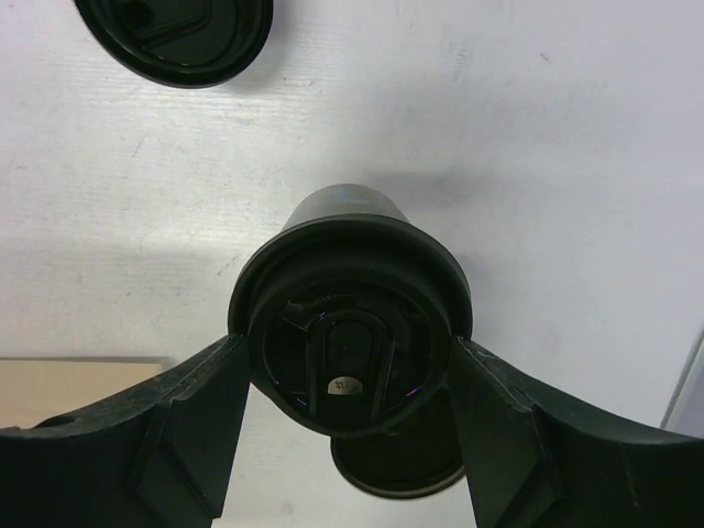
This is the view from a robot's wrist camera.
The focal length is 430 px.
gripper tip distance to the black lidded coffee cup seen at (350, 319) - 7 mm
